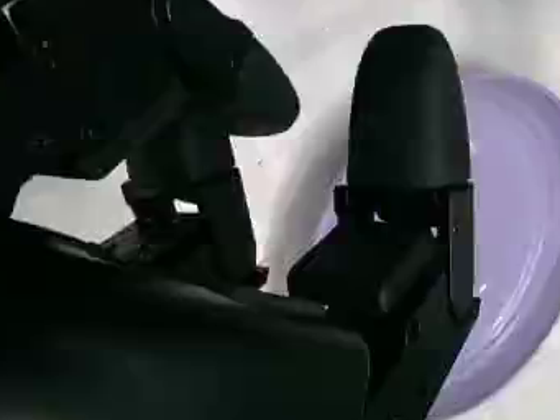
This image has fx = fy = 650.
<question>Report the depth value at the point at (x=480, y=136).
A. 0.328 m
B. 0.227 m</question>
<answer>A</answer>
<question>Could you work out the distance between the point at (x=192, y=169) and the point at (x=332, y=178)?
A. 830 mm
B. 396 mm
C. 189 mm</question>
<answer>C</answer>
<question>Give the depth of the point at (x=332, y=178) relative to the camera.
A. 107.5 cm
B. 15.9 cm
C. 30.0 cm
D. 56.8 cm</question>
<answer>C</answer>
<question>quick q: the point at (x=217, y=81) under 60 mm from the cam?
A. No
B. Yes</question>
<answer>A</answer>
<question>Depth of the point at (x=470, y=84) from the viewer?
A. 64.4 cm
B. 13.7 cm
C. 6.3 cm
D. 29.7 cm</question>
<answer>D</answer>
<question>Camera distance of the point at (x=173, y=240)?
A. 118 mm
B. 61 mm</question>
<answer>A</answer>
